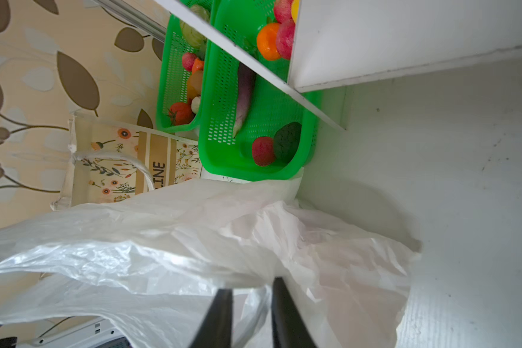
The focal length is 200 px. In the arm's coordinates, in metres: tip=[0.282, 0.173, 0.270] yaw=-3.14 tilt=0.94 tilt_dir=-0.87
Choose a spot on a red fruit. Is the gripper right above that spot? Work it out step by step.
Red fruit: at (263, 152)
Spot straight below the gripper: (260, 283)
Gap right in the picture ≈ -0.148 m
Gap up in the picture ≈ 0.138 m
Picture right, in the arm's axes = (cos(yaw), sin(yaw)) = (cos(-3.14), sin(-3.14)) = (-1.000, -0.002)
Picture up, in the arm's axes = (-sin(yaw), cos(yaw)) = (0.002, -1.000)
Move = gap right × picture right + gap up × picture up = -0.148 × (-1.000, -0.002) + 0.138 × (0.002, -1.000) = (0.148, -0.138) m
New position = tip + move = (0.282, 0.173) + (0.148, -0.138) = (0.430, 0.035) m
Distance to move = √(0.148² + (-0.138)²) = 0.202 m
Lined up (within 0.02 m)? 0.202 ≥ 0.02, so no
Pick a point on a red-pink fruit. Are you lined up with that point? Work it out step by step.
Red-pink fruit: at (285, 35)
Spot straight below the gripper: (260, 283)
Gap right in the picture ≈ -0.082 m, ignoring height (the point only appears right of the landing spot because of the viewpoint)
Gap up in the picture ≈ 0.322 m
Picture right, in the arm's axes = (cos(yaw), sin(yaw)) = (cos(-3.14), sin(-3.14)) = (-1.000, -0.002)
Picture up, in the arm's axes = (-sin(yaw), cos(yaw)) = (0.002, -1.000)
Move = gap right × picture right + gap up × picture up = -0.082 × (-1.000, -0.002) + 0.322 × (0.002, -1.000) = (0.083, -0.322) m
New position = tip + move = (0.282, 0.173) + (0.083, -0.322) = (0.365, -0.149) m
Distance to move = √(0.083² + (-0.322)²) = 0.333 m
Lined up (within 0.02 m)? 0.333 ≥ 0.02, so no
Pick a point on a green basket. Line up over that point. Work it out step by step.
Green basket: at (225, 154)
Spot straight below the gripper: (260, 283)
Gap right in the picture ≈ -0.265 m
Gap up in the picture ≈ 0.162 m
Picture right, in the arm's axes = (cos(yaw), sin(yaw)) = (cos(-3.14), sin(-3.14)) = (-1.000, -0.002)
Picture up, in the arm's axes = (-sin(yaw), cos(yaw)) = (0.002, -1.000)
Move = gap right × picture right + gap up × picture up = -0.265 × (-1.000, -0.002) + 0.162 × (0.002, -1.000) = (0.265, -0.161) m
New position = tip + move = (0.282, 0.173) + (0.265, -0.161) = (0.547, 0.012) m
Distance to move = √(0.265² + (-0.161)²) = 0.310 m
Lined up to begin with (within 0.02 m)? 0.310 ≥ 0.02, so no
